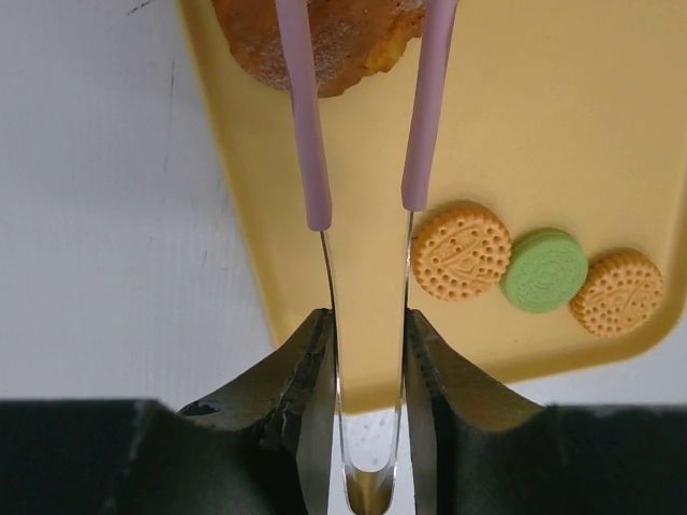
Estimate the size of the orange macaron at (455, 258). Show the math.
Actual size ≈ 4.7 cm
Opposite edges: (427, 292), (492, 216)
Size in pixels = sqrt((492 - 427)^2 + (292 - 216)^2) = 100 px
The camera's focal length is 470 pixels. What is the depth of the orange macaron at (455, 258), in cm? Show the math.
Depth = focal length * actual size / size in pixels = 470 * 4.7 / 100 = 22.1 cm
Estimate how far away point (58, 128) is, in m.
0.19
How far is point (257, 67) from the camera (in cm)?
17.3
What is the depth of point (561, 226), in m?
0.23
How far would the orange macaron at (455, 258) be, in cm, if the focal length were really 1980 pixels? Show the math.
Depth = focal length * actual size / size in pixels = 1980 * 4.7 / 100 = 93.1 cm
